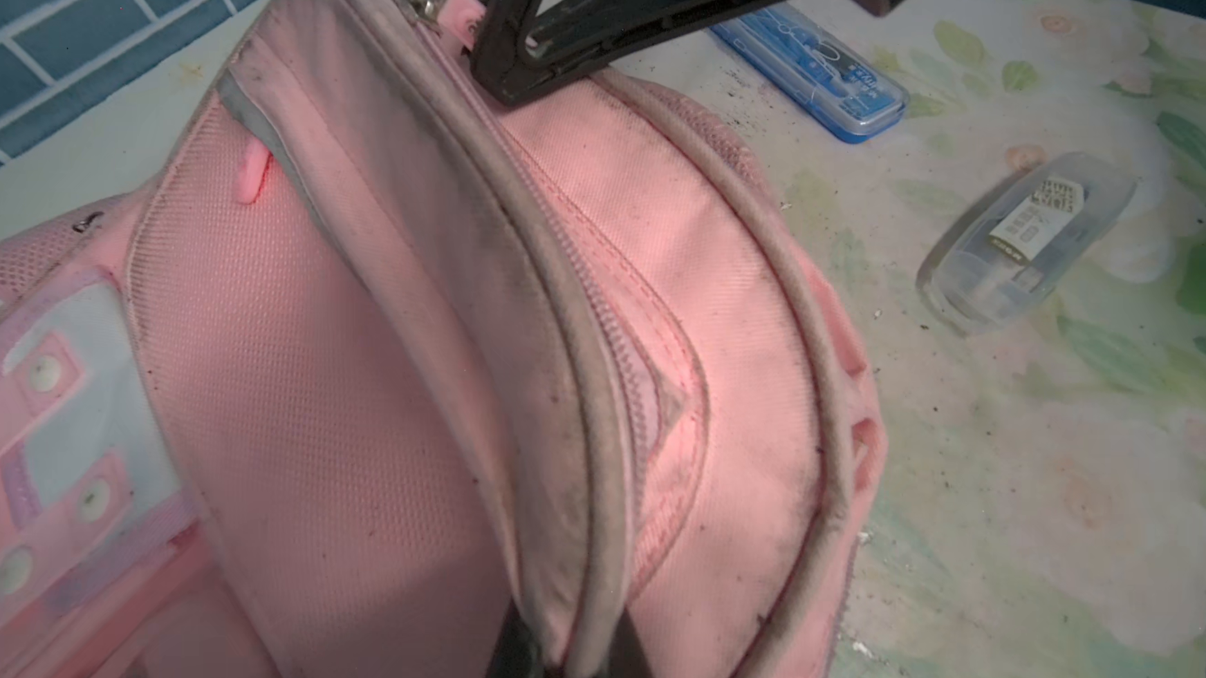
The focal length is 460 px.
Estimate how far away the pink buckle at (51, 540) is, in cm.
16.6
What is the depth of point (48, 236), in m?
0.216
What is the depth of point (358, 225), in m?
0.120
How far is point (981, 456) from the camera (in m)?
0.219
